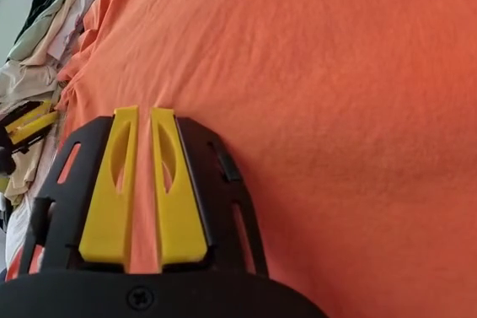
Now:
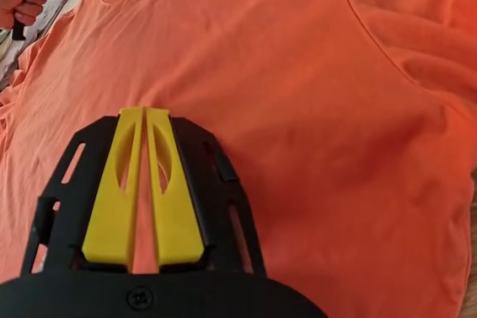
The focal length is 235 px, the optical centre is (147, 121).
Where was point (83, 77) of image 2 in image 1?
out of view
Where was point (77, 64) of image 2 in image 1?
out of view
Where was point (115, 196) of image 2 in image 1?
moved
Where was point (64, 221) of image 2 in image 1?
on the gripper
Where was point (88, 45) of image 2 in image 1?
out of view
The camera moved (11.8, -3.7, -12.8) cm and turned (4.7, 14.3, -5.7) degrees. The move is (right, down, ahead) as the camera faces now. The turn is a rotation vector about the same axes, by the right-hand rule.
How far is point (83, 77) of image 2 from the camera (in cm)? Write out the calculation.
Same point in image 1: out of view, so can't triangulate
Depth ≈ 33.3 cm
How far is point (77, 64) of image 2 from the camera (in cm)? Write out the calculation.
Same point in image 1: out of view, so can't triangulate
Depth ≈ 36.5 cm
